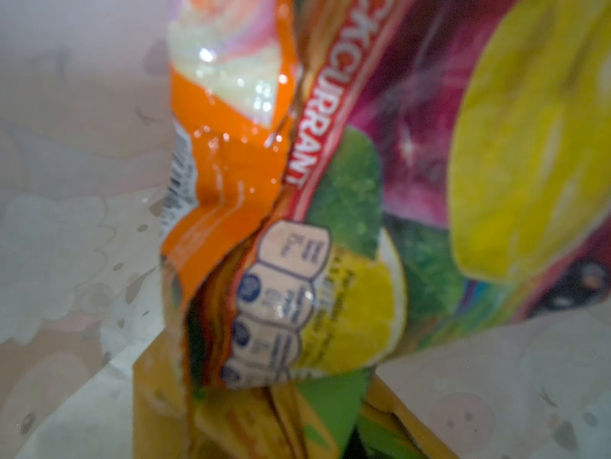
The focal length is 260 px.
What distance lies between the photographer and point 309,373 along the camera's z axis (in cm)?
6.4

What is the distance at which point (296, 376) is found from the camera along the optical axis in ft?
0.21

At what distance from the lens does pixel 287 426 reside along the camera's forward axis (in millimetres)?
60

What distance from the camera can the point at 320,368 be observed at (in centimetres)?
6.4

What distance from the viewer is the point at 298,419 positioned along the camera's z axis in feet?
0.20
